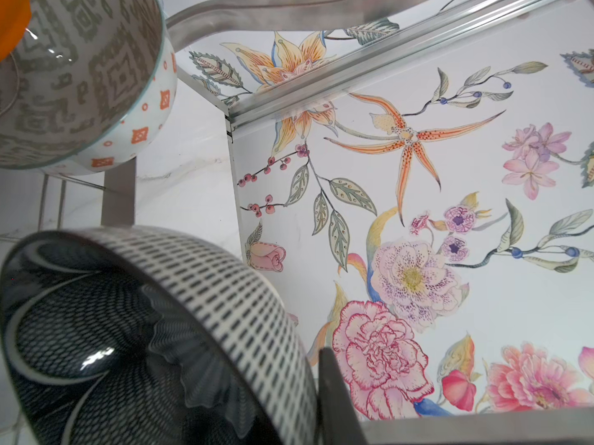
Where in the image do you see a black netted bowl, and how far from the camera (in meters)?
(155, 346), 0.126 meters

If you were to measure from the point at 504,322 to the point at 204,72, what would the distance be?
1.775ft

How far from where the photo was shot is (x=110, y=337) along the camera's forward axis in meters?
0.117

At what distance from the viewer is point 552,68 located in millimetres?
365

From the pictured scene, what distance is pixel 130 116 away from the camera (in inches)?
5.15

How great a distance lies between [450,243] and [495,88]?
21.9 cm

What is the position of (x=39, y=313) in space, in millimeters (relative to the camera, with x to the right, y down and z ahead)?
(-88, 29, 99)

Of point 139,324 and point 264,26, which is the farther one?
point 264,26

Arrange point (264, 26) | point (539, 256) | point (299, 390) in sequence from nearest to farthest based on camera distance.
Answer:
point (299, 390), point (264, 26), point (539, 256)

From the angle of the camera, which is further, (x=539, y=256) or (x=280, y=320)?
(x=539, y=256)

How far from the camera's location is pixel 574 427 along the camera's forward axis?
0.304ft

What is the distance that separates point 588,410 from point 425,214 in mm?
332

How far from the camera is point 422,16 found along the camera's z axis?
39.8cm

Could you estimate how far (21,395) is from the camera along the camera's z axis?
10.2 centimetres

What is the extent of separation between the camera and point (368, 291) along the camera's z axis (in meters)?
0.428

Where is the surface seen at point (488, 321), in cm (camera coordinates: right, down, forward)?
(25.2, 12.0, 36.8)

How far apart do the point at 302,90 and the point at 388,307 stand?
0.359 m

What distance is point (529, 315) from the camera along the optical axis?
353 mm
